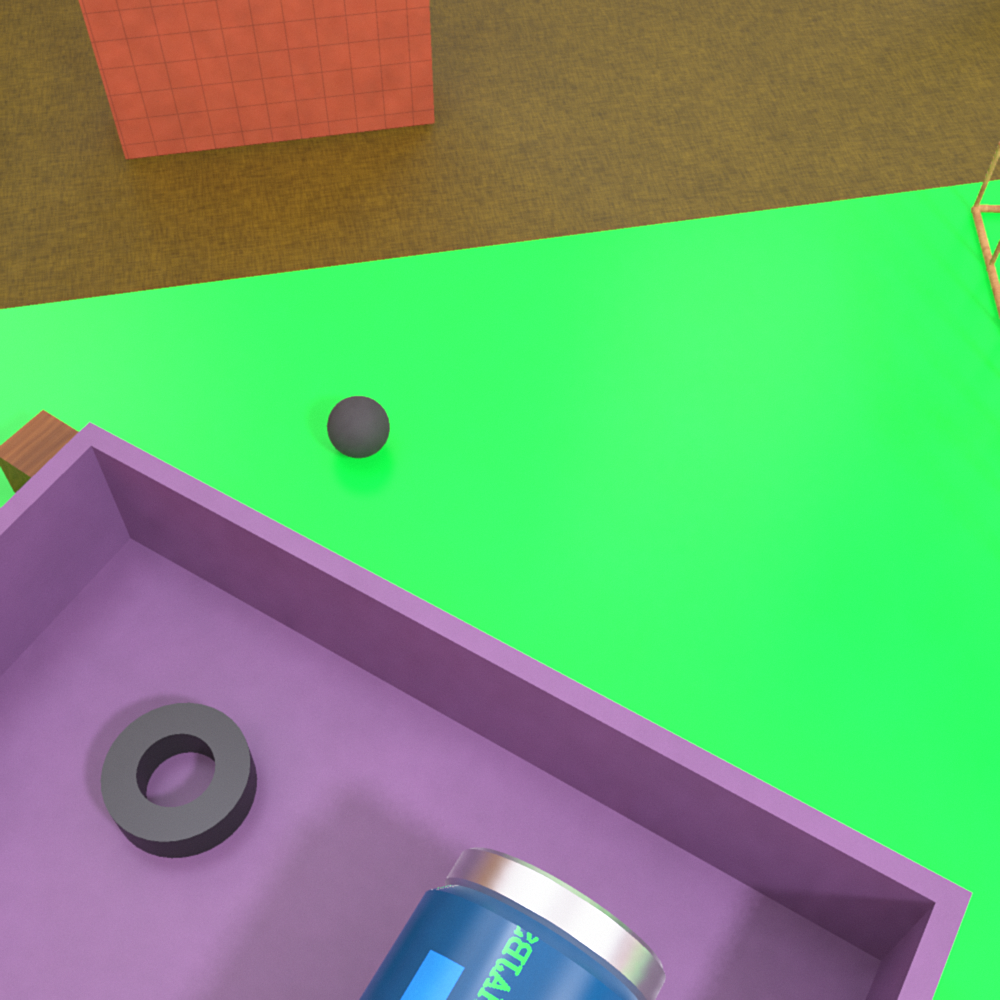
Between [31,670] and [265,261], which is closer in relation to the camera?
[31,670]

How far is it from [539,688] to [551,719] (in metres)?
0.021

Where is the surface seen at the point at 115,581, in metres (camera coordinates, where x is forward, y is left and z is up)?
(0.578, 0.180, -0.038)

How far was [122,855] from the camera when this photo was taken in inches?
19.75

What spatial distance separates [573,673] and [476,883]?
16.7cm

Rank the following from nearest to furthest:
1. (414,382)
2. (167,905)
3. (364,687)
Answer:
1. (167,905)
2. (364,687)
3. (414,382)

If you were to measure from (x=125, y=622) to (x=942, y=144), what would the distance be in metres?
1.901

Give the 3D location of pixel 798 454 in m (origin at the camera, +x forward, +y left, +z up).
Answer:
(0.628, -0.152, 0.023)

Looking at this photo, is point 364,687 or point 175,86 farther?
point 175,86

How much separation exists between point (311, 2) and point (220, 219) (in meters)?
0.361

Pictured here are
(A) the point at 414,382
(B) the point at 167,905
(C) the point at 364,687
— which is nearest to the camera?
(B) the point at 167,905

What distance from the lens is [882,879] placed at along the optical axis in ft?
1.410

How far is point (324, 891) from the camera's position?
0.494 meters

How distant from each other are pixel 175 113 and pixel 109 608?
63.60 inches

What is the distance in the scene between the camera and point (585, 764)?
49.6 centimetres

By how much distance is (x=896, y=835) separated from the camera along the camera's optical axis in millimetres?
512

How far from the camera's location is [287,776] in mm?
522

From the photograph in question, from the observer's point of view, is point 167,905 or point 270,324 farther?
point 270,324

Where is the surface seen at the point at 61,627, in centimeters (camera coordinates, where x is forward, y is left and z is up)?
(56.3, 20.0, -5.8)

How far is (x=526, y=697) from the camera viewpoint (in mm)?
480

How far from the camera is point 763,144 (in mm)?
2087

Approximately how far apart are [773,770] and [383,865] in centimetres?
17.0

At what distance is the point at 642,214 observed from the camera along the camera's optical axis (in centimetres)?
198.3
